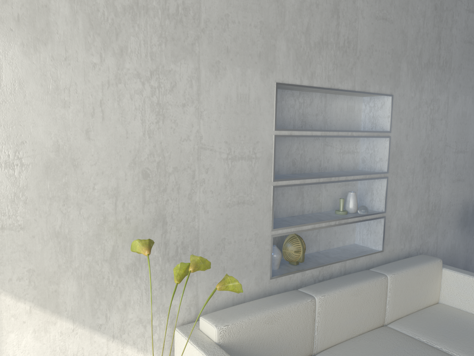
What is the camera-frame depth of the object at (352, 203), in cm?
257.0
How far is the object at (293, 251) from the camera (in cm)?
231.5
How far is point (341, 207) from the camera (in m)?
2.492
